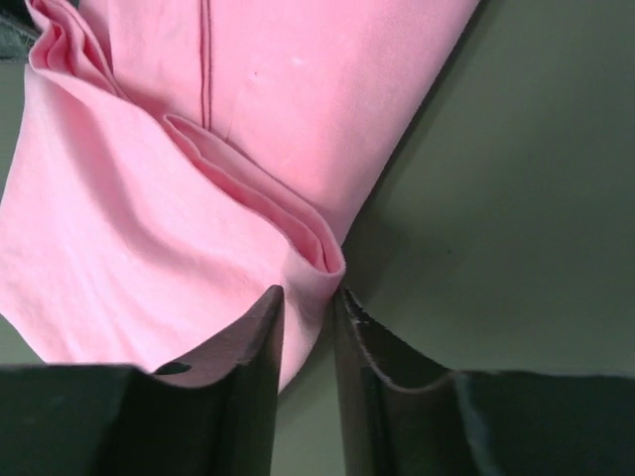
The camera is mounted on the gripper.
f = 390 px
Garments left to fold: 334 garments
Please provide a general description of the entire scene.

A piece of pink fabric, apparently a garment, lies partly folded on a plain greyish-green surface. Two dark gripper fingers reach up from the bottom of the view and meet at a folded corner of the fabric. Another dark object is partly visible at the upper left edge.

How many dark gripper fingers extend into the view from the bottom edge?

Two fingers

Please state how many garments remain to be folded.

There are 334 garments left to fold.

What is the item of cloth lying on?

The cloth is lying on a plain greyish-green surface.

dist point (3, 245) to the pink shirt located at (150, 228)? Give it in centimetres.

16.3cm

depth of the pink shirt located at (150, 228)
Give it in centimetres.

18.9cm

